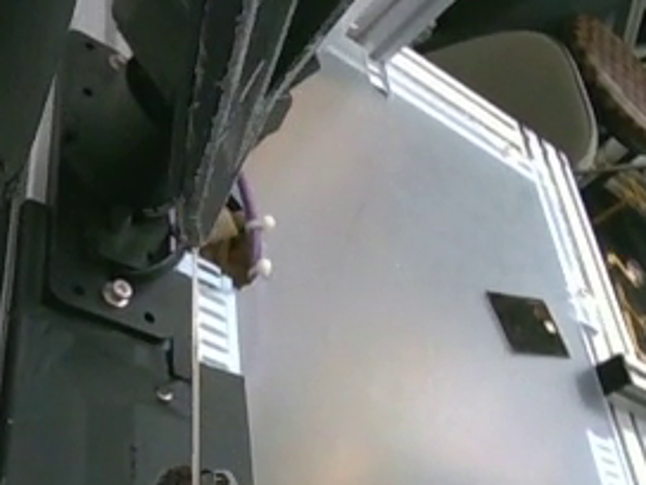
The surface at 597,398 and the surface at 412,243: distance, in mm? 209
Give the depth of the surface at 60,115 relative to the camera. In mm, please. 486
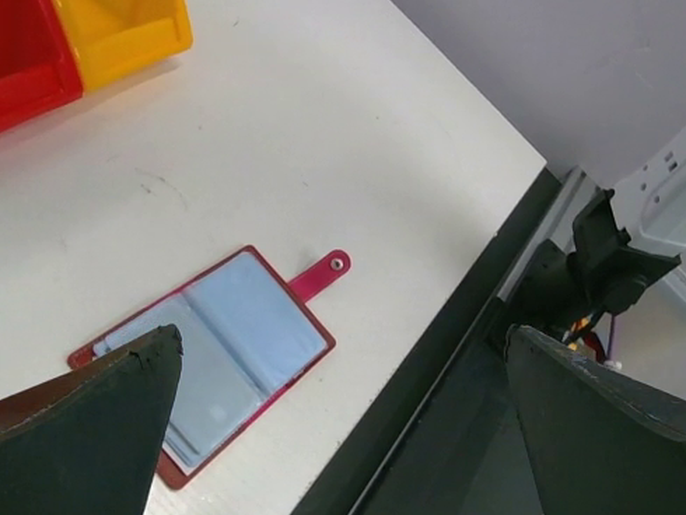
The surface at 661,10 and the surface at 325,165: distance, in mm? 457
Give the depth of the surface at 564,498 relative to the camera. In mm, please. 109
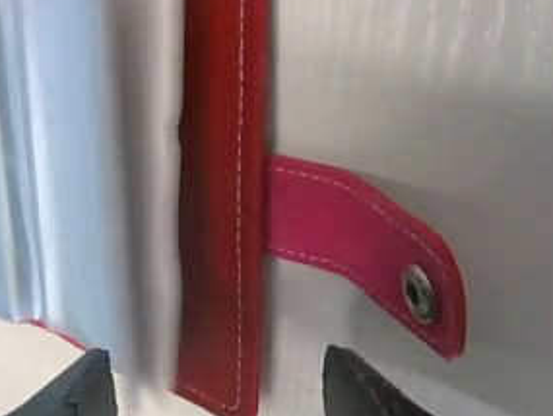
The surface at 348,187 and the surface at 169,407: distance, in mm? 87
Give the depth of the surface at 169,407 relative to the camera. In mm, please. 194
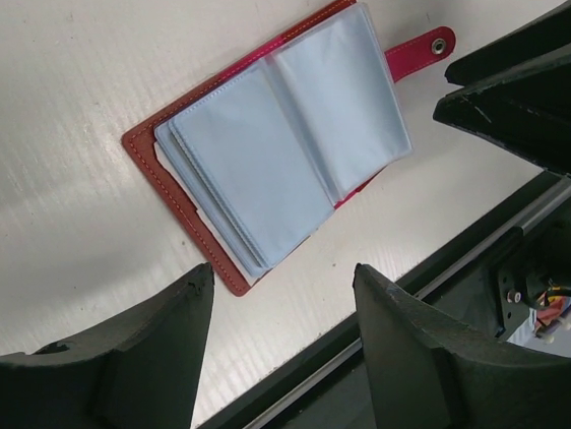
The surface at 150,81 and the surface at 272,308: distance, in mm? 139
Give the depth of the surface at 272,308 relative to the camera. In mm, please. 236
